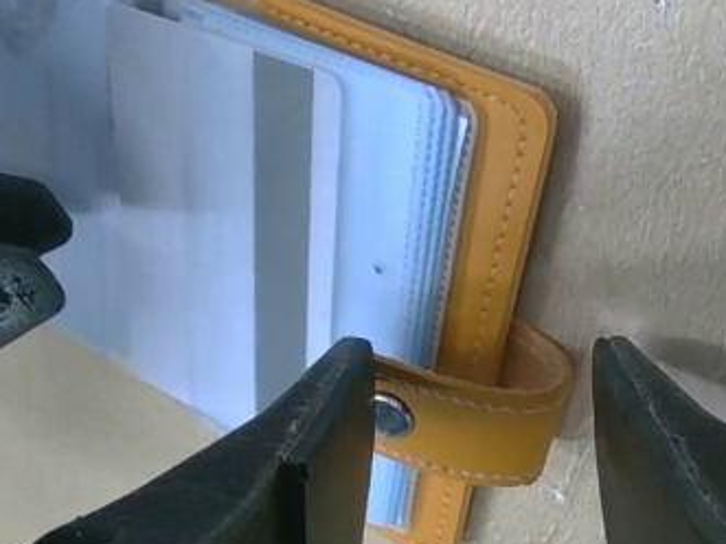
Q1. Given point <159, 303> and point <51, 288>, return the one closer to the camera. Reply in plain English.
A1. Point <51, 288> is closest.

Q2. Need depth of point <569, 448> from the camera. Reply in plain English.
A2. Somewhere near 6.6 in.

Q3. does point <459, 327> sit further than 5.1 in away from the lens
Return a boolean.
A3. True

